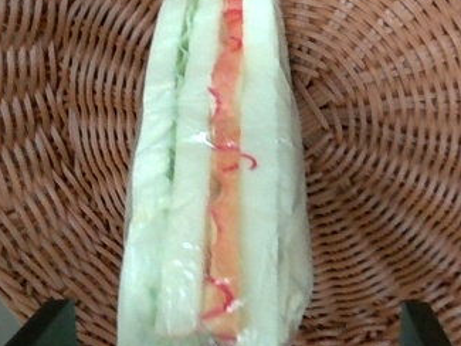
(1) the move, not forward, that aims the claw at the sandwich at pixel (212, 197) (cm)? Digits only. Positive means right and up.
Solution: -1.0, +3.1
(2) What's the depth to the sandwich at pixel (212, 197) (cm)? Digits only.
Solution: 17.1
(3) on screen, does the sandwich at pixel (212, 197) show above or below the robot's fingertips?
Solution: above
